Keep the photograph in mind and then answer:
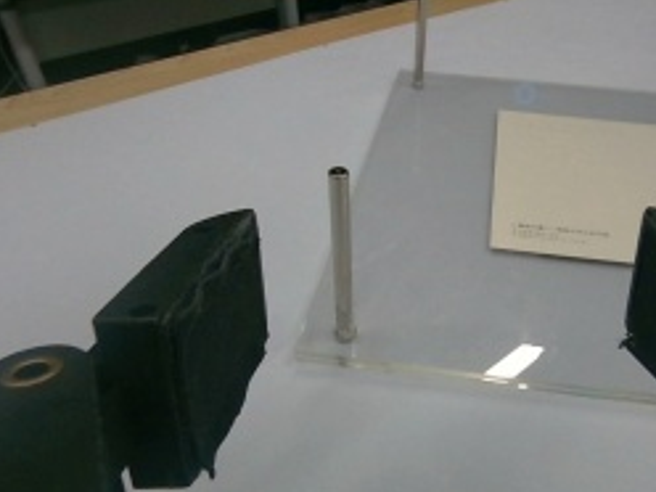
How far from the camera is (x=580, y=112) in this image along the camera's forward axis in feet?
1.11

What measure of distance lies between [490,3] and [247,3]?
1.47 m

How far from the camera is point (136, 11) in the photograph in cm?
167.9

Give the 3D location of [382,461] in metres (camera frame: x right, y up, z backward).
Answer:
(0.016, -0.064, -0.167)

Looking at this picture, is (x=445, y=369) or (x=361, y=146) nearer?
(x=445, y=369)

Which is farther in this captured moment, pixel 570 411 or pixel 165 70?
pixel 165 70

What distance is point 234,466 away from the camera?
170 millimetres

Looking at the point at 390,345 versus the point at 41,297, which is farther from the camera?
the point at 41,297

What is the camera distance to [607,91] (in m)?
0.36

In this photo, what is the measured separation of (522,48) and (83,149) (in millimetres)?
308

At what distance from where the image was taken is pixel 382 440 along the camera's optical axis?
172 millimetres

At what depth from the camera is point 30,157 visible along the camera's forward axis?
32.4 cm

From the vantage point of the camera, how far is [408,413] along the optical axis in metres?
0.18

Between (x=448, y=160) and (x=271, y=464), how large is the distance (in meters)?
0.19

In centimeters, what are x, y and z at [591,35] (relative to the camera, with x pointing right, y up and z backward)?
(21.4, 17.1, -44.7)

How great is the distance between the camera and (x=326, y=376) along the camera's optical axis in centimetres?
19.4

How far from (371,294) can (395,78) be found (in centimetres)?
21.2
